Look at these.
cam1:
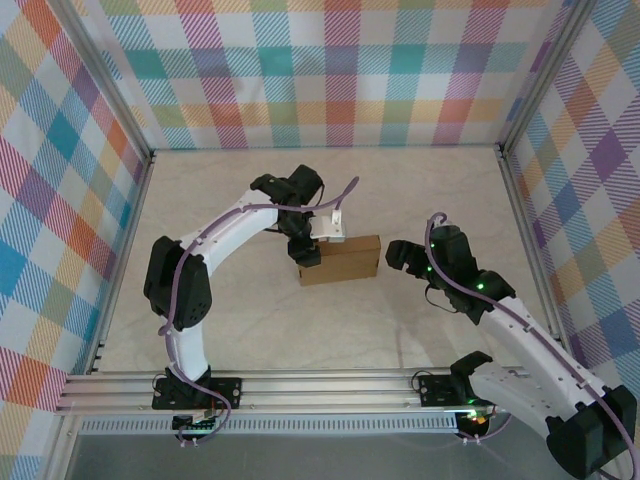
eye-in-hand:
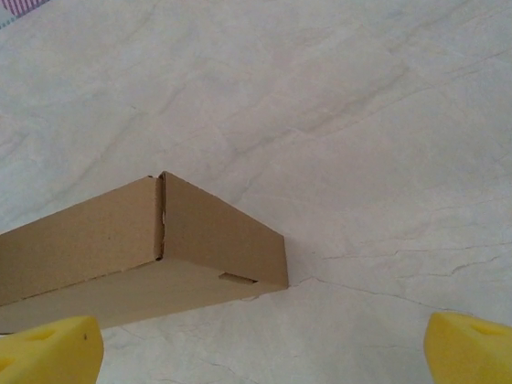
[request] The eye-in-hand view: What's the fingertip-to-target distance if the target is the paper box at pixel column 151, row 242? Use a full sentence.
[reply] From the fingertips, the distance to the paper box at pixel column 151, row 242 comes to 0.074 metres.
